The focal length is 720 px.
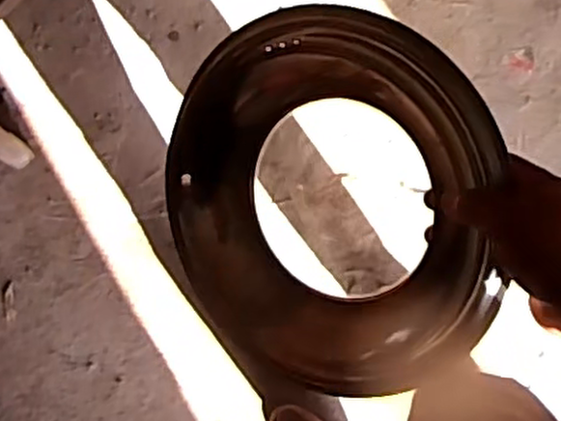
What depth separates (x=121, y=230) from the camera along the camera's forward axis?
1.440 metres

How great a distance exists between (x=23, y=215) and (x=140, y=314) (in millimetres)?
328

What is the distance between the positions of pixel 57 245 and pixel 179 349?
0.337 meters

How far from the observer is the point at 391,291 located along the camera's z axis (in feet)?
1.840

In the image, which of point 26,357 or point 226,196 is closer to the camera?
point 226,196

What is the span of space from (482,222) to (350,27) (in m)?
0.156

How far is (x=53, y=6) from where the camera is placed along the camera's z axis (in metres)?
1.497

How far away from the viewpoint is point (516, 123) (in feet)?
4.678

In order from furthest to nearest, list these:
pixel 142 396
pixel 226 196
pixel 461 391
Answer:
pixel 142 396, pixel 461 391, pixel 226 196

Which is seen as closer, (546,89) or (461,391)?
(461,391)

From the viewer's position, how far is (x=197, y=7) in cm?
150.4

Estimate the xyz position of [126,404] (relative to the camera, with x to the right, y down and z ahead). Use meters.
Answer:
(-0.304, 0.380, 1.410)

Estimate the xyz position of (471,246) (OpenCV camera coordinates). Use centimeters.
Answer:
(12.5, 2.4, 47.9)

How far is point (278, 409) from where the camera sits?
1367mm

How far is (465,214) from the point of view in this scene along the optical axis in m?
0.479

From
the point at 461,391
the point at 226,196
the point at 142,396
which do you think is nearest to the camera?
the point at 226,196

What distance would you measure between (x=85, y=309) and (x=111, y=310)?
0.053m

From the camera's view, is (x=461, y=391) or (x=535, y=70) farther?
(x=535, y=70)

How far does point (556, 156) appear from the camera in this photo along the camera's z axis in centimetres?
140.8

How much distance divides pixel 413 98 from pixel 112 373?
1.096m

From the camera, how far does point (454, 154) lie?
1.566ft

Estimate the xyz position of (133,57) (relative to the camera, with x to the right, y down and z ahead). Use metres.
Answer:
(-0.311, -0.324, 1.501)

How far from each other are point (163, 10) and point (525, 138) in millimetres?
785
